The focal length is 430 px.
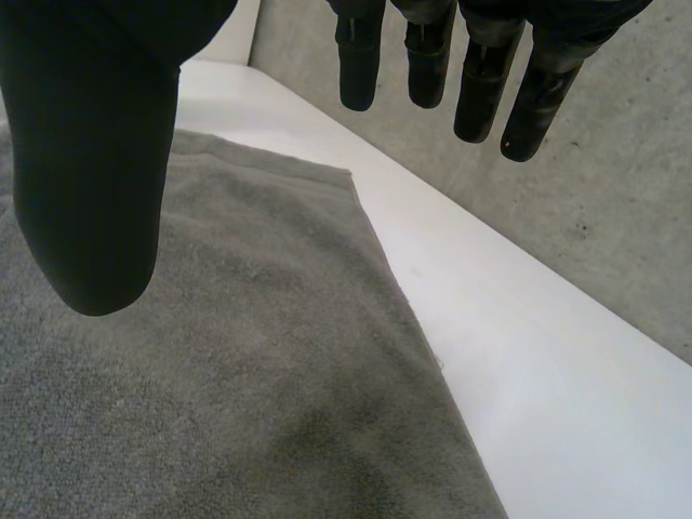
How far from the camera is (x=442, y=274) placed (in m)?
0.519

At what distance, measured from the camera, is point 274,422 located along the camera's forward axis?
27.3 centimetres

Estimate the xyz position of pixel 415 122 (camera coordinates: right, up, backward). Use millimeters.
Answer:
(128, 232, -739)

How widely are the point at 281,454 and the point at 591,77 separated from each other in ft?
1.931

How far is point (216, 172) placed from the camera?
0.495 m

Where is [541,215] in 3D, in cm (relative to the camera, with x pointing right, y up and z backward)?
(29.8, 6.0, -63.6)

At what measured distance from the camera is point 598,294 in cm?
60.6

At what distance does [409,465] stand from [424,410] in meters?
0.049

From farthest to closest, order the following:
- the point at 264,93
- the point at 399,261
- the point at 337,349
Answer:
1. the point at 264,93
2. the point at 399,261
3. the point at 337,349

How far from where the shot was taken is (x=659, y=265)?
1.811 feet

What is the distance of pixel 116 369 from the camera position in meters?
0.264

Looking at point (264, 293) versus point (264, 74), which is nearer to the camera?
point (264, 293)

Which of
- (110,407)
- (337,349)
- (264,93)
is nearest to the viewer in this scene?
(110,407)

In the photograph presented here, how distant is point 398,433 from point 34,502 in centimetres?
21.1

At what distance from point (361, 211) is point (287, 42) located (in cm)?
53.7

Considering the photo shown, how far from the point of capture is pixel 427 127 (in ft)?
2.385

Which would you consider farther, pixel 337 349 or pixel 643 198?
pixel 643 198

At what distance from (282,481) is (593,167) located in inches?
22.08

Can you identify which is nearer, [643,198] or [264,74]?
[643,198]

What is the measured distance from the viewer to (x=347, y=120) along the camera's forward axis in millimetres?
833

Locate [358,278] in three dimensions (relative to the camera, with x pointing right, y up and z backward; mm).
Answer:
(16, -22, -421)

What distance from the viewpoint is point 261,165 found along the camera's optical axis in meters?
0.564

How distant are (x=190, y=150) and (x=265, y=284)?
0.249m
